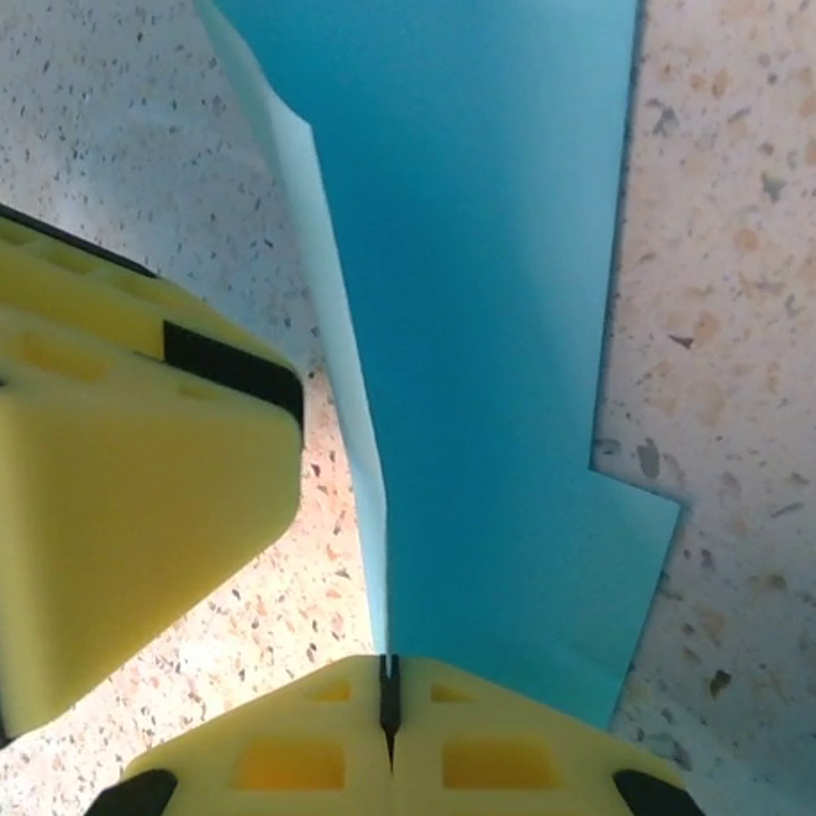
Euclidean distance, fingertips → the paper located at [441, 134]? I need it in centimeters. -> 8.7cm.
